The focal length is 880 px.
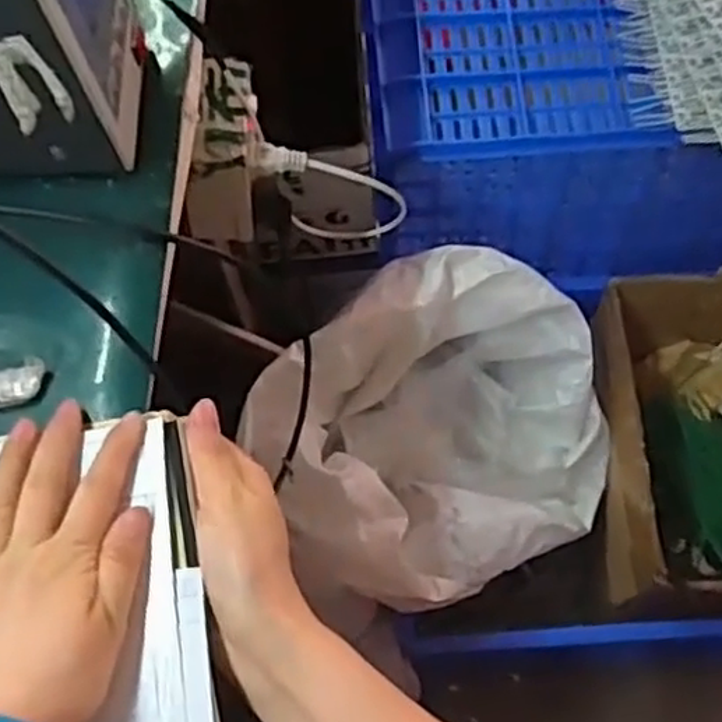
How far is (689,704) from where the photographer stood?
979 millimetres

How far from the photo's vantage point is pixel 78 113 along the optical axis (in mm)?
438

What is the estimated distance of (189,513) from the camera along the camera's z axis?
0.400 meters

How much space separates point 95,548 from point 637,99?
0.698 m

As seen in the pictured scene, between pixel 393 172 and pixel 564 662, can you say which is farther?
pixel 564 662

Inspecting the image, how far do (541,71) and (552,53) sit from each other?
0.025m

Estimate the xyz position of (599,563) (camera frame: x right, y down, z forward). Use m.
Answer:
(0.263, 0.223, 0.936)

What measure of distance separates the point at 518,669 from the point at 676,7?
2.406ft

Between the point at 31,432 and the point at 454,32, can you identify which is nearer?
the point at 31,432

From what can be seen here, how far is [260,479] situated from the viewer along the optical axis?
1.375 ft

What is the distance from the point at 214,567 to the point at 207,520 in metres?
0.022

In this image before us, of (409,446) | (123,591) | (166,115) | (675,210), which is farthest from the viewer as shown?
(675,210)

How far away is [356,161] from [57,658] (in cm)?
60.6

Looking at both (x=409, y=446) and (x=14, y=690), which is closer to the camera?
(x=14, y=690)

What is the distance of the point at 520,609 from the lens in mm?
978

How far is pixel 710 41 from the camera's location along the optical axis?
825mm

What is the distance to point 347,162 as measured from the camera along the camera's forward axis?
0.869 meters

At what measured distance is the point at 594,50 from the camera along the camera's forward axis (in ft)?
2.969

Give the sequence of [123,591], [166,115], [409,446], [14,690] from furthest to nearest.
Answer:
[409,446] → [166,115] → [123,591] → [14,690]

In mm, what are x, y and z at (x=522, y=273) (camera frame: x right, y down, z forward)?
(158, -83, 852)

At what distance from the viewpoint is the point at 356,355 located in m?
0.786

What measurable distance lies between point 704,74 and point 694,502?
0.485 meters

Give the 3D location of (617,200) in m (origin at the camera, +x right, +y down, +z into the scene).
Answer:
(0.279, -0.171, 0.954)
